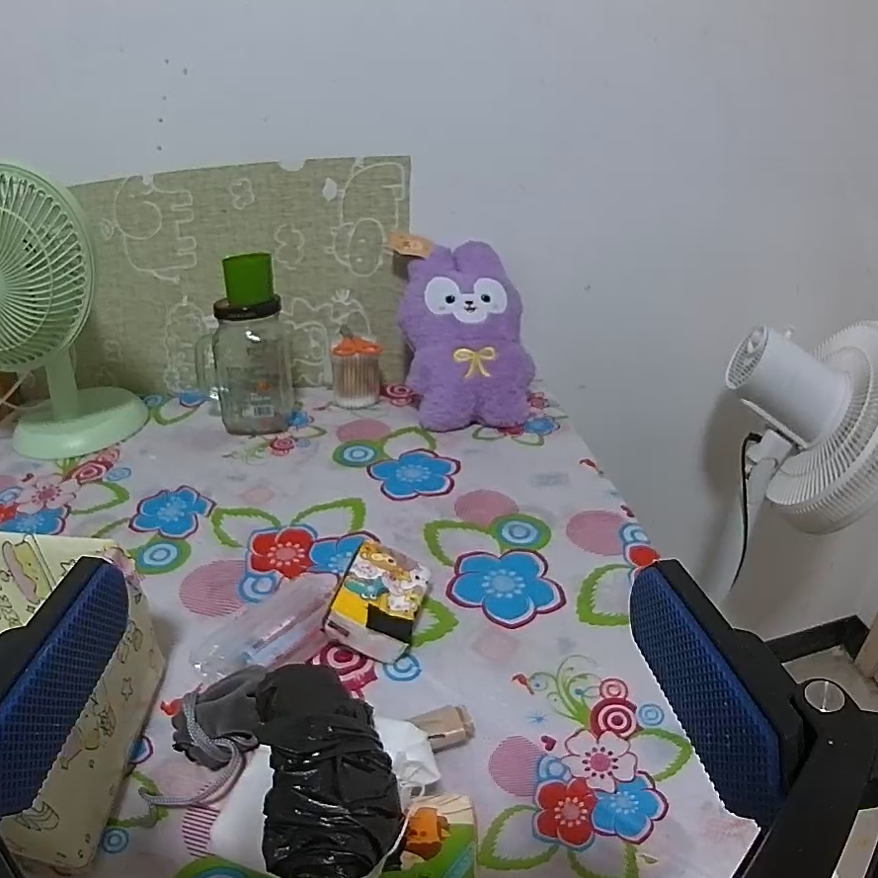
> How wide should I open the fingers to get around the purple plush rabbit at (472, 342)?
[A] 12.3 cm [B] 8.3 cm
A
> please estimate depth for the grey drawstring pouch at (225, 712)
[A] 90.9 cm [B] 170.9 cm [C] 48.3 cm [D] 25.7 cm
D
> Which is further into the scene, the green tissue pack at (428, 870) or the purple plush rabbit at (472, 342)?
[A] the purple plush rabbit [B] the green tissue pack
A
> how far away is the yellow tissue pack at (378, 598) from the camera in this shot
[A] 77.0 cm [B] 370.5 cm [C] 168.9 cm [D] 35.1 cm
D
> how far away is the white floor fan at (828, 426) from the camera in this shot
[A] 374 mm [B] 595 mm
B
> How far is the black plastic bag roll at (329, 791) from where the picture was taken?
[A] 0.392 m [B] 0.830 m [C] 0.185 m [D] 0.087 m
C
